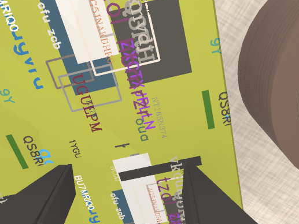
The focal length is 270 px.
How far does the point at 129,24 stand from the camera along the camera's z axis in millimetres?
93

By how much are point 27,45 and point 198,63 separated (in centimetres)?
6.0

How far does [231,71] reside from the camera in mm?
149

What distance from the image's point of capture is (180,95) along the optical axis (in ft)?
0.34

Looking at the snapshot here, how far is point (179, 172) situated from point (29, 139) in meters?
0.06

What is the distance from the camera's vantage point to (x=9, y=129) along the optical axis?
109 millimetres

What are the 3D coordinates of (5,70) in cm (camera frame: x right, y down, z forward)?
(-5.2, -1.5, 10.0)

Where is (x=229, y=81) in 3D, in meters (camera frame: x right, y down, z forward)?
(0.045, -0.017, 0.151)

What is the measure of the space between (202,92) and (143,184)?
0.05 meters

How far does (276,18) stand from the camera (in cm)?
11.4

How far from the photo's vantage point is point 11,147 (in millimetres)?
112

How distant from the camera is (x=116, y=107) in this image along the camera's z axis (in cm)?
10.4

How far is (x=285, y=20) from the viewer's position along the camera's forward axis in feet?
0.35

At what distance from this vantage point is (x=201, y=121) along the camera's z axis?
0.346 ft

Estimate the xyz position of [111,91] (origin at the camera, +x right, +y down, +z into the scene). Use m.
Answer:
(-0.014, -0.008, 0.102)
